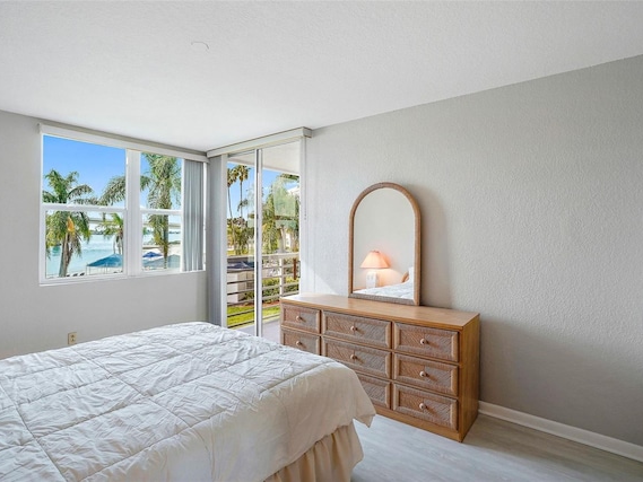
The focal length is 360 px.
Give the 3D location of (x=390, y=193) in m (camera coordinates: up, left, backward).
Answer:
(0.41, -0.61, -3.16)

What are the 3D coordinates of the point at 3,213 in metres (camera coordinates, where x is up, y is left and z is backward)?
(0.24, 2.77, -3.24)

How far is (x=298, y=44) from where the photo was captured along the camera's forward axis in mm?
2068

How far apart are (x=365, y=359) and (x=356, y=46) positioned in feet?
6.97

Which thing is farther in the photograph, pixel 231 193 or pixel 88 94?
pixel 231 193

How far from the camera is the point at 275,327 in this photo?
4.57 metres

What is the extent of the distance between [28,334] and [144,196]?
5.64 feet

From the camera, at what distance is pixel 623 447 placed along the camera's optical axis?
7.05 feet

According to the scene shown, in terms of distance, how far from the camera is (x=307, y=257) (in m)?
3.81

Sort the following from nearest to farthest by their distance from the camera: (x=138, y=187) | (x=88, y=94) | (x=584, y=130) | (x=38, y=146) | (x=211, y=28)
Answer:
(x=211, y=28) < (x=584, y=130) < (x=88, y=94) < (x=38, y=146) < (x=138, y=187)

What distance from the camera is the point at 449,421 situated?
92.9 inches

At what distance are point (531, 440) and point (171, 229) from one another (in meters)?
4.11

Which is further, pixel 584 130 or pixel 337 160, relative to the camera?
pixel 337 160

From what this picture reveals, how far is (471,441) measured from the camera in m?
2.33

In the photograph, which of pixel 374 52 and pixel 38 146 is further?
pixel 38 146

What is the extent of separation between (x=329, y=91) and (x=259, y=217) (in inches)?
76.2

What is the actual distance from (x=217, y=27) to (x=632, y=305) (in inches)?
113

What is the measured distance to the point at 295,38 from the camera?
2014 mm

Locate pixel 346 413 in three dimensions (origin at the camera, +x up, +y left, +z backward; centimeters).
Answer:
(-89, -13, -186)

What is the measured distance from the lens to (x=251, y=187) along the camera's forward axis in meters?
4.41

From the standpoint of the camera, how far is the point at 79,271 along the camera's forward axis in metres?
3.77

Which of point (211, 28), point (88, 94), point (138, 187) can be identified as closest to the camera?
point (211, 28)

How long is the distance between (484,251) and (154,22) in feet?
8.32
